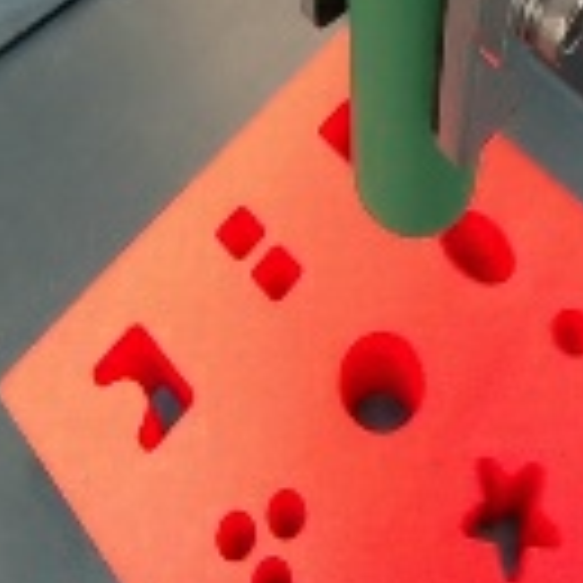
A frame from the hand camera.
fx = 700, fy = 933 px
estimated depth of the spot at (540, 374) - 12 in.
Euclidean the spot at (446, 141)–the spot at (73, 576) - 10 in.
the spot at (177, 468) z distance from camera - 12 in.
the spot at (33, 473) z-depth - 14 in.
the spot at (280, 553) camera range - 11 in.
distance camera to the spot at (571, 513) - 11 in.
